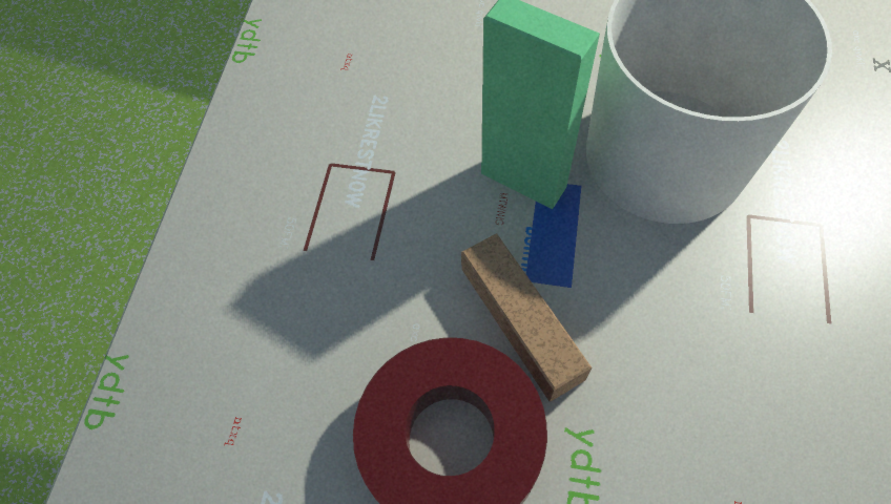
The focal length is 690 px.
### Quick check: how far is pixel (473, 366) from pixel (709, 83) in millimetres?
about 176 millimetres

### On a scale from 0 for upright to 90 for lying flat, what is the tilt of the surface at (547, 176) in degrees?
about 0°

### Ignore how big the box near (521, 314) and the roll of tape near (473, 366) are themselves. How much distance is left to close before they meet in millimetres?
about 5 millimetres

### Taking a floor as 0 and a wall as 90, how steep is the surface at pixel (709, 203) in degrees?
about 87°

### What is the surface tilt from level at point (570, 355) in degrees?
about 0°

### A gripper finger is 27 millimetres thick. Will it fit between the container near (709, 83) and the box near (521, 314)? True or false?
true

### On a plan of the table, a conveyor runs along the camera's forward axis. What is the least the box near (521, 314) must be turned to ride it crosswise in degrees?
about 60°

